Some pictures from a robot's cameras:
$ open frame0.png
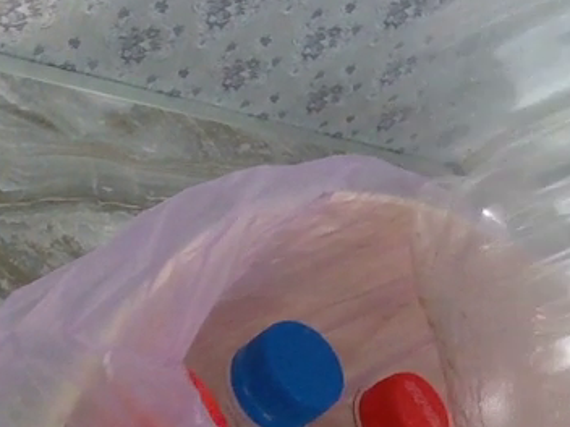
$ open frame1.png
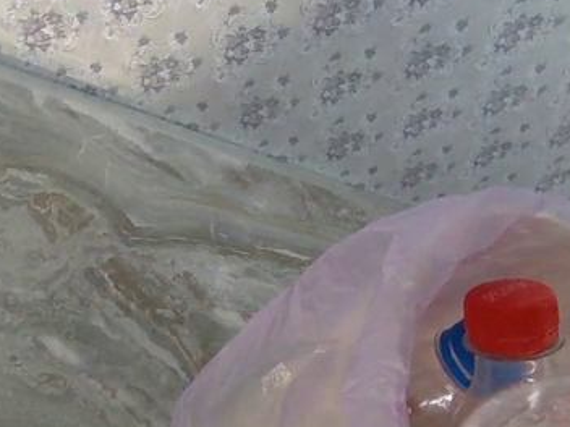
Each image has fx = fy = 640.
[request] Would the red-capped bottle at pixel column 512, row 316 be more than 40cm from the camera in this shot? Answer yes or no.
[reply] no
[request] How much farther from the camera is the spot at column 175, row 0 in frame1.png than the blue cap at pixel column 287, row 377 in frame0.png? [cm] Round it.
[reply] 38cm
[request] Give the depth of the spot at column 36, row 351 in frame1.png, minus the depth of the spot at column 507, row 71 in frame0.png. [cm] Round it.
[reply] -39cm
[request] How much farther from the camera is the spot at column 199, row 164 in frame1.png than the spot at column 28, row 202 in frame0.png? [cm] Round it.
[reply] 16cm
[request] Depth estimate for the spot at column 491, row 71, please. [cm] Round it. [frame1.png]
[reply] 69cm
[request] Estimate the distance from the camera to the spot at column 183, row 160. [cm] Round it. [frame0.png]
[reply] 60cm
